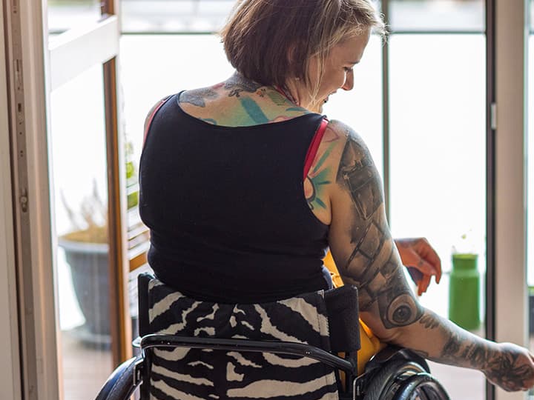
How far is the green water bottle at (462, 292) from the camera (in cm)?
294.9
